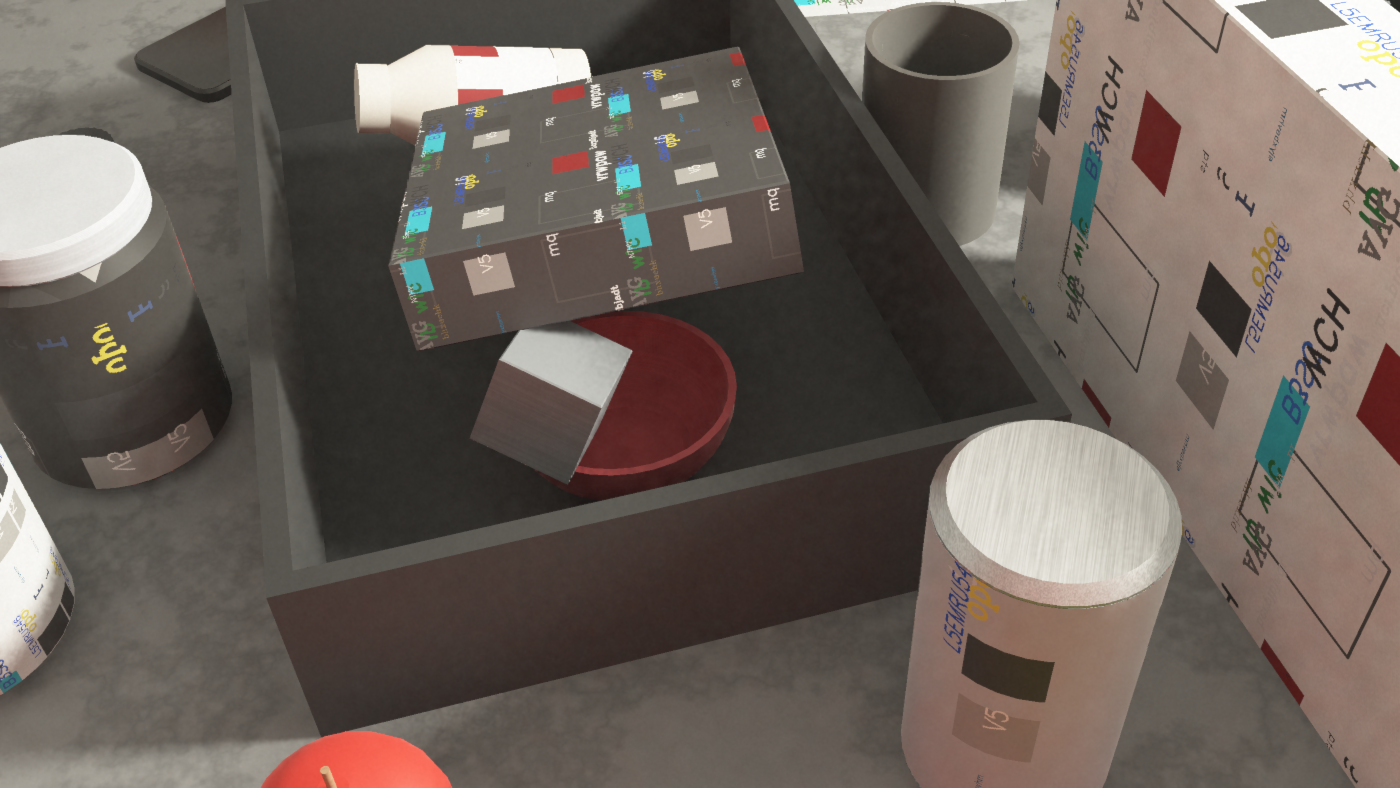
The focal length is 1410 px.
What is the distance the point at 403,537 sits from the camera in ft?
1.731

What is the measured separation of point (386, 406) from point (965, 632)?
0.289 metres

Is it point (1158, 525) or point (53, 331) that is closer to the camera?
point (1158, 525)

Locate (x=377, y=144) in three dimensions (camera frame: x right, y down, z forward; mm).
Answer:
(-164, -127, 718)

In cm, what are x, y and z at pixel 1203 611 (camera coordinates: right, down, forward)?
(17.7, 7.6, 49.5)

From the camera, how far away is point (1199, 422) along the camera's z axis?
491 mm

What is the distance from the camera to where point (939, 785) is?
1.418 feet

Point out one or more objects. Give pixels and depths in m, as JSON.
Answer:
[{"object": "mug", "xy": [945, 110], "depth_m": 0.595}, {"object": "can", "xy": [1034, 606], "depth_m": 0.356}]

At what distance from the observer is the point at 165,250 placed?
513 millimetres

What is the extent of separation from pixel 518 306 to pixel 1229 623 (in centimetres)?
27.0

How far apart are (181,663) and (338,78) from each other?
34.0 cm

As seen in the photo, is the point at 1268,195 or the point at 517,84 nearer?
the point at 1268,195

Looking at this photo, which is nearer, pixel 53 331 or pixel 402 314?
pixel 53 331

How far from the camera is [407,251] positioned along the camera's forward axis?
0.473m

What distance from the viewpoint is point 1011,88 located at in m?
0.609

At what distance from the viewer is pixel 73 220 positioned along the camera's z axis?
0.484 meters

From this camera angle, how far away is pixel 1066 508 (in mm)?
371

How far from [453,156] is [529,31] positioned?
0.211m
